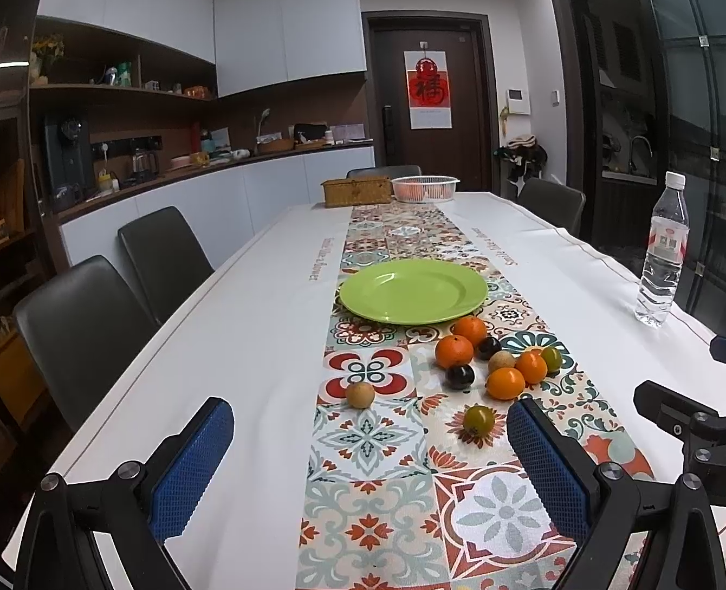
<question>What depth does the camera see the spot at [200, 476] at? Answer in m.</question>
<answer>0.078 m.</answer>
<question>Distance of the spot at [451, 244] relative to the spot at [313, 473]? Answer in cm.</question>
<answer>roughly 58.9 cm</answer>
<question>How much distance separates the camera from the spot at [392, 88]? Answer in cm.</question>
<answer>Depth: 221.9 cm.</answer>
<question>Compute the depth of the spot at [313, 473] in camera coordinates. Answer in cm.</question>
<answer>About 23.9 cm from the camera.</answer>
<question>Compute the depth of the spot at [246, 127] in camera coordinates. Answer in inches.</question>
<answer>Estimated at 84.8 in.</answer>
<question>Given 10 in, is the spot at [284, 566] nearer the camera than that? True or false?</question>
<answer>true</answer>
